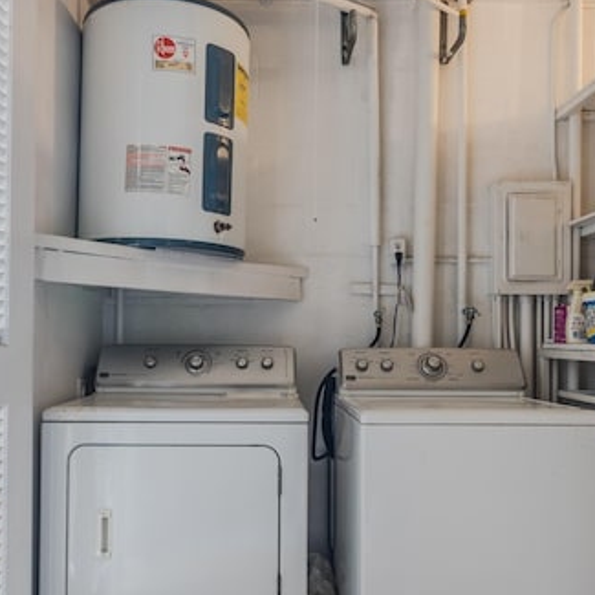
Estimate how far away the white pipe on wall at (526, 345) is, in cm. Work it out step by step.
Edge pixels: (529, 295), (529, 393)
Actual size: about 39.2 cm
Size in pixels = 393 - 295 = 98 px
Focal length: about 570 px
Distance from the camera = focal length * actual size / size in pixels = 570 * 39.2 / 98 = 228.0 cm
